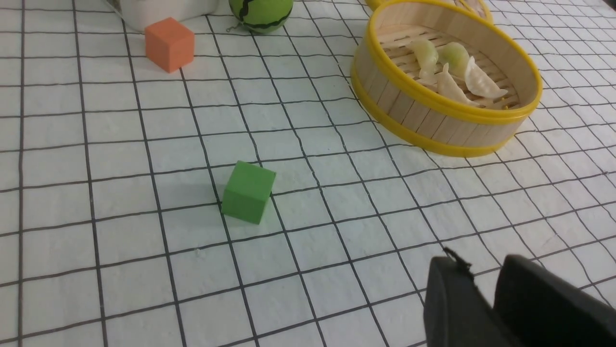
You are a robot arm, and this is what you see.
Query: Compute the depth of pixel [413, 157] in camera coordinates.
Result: Depth: 495 millimetres.
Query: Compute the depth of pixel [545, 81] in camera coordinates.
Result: Depth: 708 millimetres.
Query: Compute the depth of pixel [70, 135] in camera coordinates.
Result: Depth: 385 millimetres.
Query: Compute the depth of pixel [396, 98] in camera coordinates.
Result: Depth: 464 millimetres.
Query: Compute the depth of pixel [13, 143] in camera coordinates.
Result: Depth: 363 millimetres.
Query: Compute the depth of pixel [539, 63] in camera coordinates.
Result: Depth: 739 millimetres.
